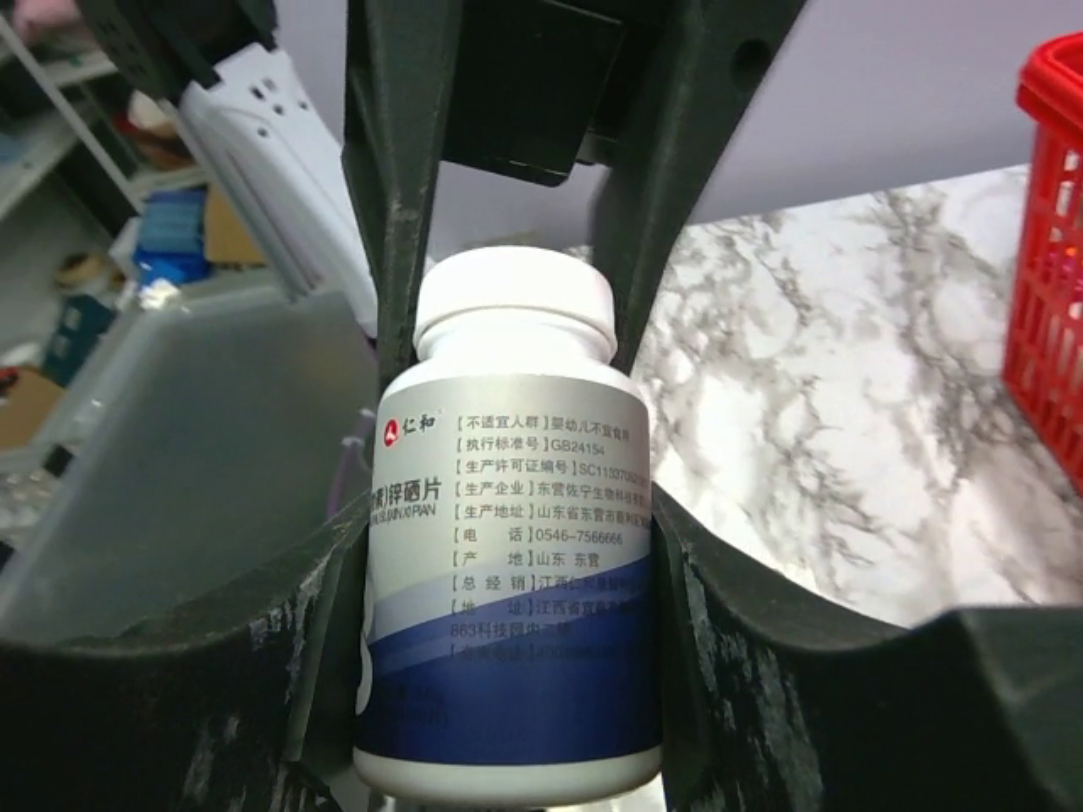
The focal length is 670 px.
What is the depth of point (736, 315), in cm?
62.0
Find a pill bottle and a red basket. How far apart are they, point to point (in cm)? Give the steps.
Pill bottle: pixel (510, 692), depth ~ 8.9 cm
Red basket: pixel (1043, 356), depth ~ 42.5 cm
Gap in the image plane ~ 33.5 cm
Depth gap = 42.5 - 8.9 = 33.6 cm
Straight-line distance = sqrt(gap in the image plane**2 + depth gap**2) = sqrt(33.5**2 + 33.6**2) = 47.4 cm
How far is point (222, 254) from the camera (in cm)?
187.5
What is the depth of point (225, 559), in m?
0.574
